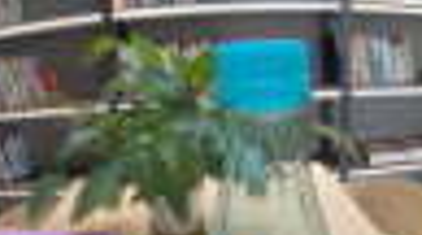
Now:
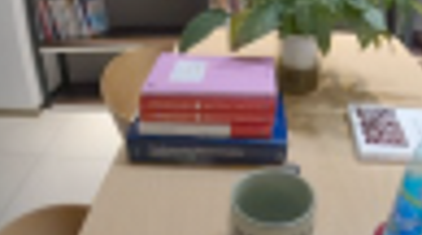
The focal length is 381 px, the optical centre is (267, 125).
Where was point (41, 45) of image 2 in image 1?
out of view
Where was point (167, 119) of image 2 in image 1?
out of view
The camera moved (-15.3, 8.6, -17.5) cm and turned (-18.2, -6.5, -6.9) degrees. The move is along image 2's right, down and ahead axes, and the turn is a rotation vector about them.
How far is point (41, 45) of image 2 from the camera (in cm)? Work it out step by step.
In image 1: out of view, so can't triangulate
Estimated depth: about 199.0 cm
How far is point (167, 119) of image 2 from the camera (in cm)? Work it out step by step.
In image 1: out of view, so can't triangulate
Estimated depth: about 57.1 cm
